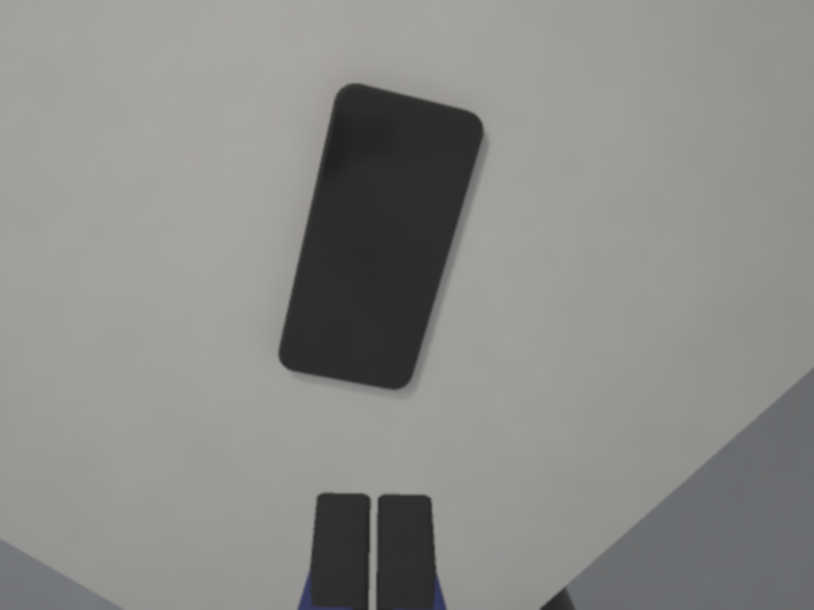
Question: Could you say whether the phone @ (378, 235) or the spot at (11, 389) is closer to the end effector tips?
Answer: the phone @ (378, 235)

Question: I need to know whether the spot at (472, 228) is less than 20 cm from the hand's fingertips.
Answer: no

